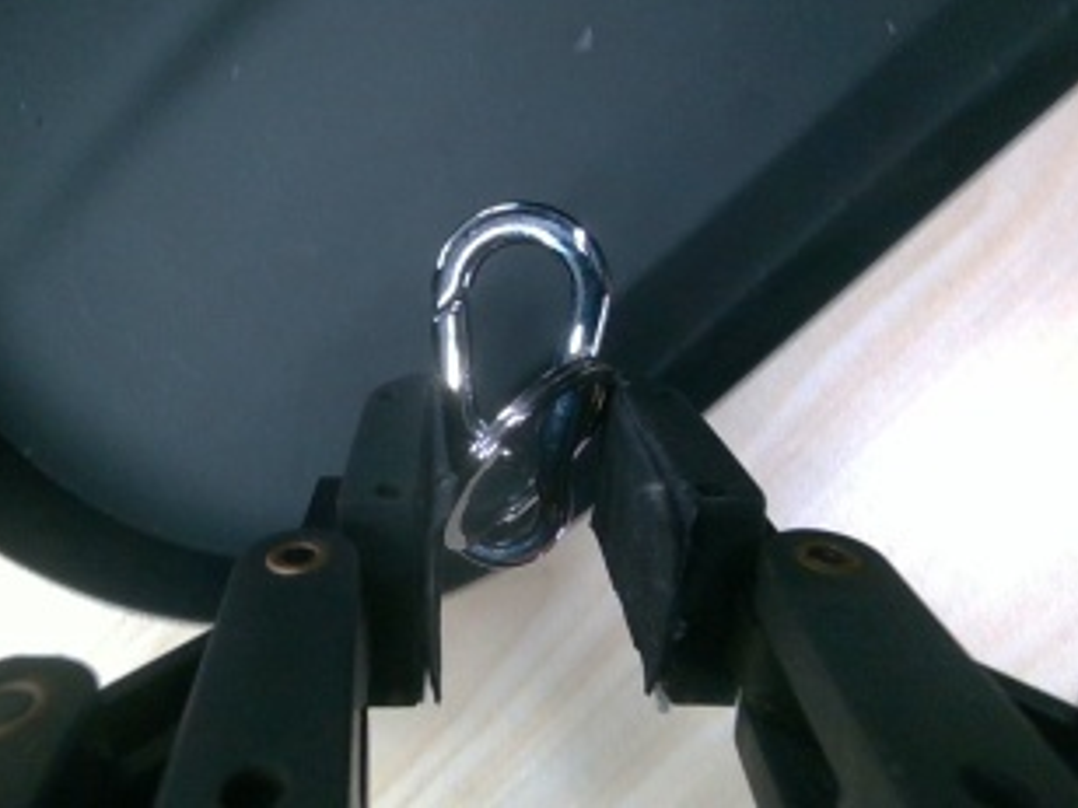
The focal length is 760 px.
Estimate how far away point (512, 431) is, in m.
0.102
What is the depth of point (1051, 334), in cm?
15.1
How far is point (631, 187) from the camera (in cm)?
14.2
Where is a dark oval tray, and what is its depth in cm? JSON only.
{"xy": [117, 183], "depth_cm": 14.0}
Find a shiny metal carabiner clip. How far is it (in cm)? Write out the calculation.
Pixel: (516, 449)
Edges: (516, 204), (535, 553)
Apparent span = sqrt((535 - 516)^2 + (553 - 204)^2) = 350 px
Physical span ≈ 4.8 cm
Depth = focal length * physical span / apparent span = 760 * 4.8 / 350 = 10.4 cm
